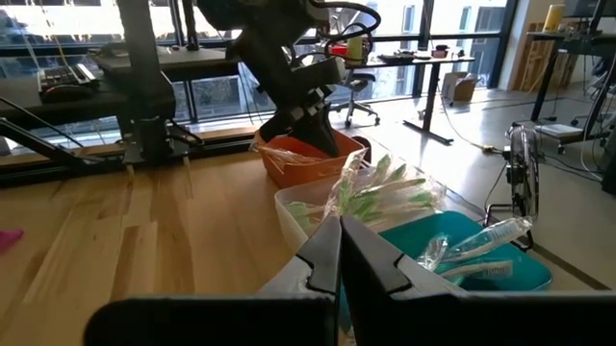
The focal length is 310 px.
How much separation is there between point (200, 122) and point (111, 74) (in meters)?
2.58

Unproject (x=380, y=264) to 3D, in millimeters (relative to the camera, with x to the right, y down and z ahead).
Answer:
(15, 20, 69)

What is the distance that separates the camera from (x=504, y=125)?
136.07 inches

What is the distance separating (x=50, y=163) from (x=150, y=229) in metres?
0.35

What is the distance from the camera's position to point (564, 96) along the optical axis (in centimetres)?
393.3

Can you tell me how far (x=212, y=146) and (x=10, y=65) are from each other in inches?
133.07

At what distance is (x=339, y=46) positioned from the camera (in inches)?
95.82

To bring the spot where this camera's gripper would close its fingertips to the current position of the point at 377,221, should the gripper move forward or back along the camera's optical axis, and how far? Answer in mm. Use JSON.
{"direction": "forward", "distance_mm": 260}

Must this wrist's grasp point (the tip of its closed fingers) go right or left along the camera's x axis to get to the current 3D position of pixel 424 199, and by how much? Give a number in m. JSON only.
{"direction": "right", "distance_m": 0.124}

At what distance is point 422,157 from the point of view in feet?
9.13

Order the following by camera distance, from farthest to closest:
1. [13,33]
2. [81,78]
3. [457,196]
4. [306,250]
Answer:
[13,33]
[457,196]
[81,78]
[306,250]

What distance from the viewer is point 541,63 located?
178.87 inches

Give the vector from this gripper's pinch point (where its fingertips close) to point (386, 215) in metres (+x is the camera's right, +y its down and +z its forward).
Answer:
(0.075, 0.034, 0.264)

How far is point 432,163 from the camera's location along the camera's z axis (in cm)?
265.1

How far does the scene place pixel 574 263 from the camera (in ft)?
5.01

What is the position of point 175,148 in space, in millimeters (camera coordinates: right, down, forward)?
(-305, -52, 679)

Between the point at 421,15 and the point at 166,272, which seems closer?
the point at 166,272

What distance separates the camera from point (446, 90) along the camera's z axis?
4.19 meters

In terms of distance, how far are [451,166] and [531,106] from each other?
8.426 ft

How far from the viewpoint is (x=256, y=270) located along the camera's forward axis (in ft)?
1.25

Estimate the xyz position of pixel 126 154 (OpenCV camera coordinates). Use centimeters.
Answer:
(-39.9, -3.8, 65.4)

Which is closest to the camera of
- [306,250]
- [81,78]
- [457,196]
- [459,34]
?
[306,250]

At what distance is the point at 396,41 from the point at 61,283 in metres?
4.20

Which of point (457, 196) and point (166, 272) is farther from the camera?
point (457, 196)

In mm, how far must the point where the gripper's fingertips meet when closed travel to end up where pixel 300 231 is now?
243

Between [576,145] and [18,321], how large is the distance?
12.629 ft

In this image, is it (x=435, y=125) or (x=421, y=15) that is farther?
(x=421, y=15)
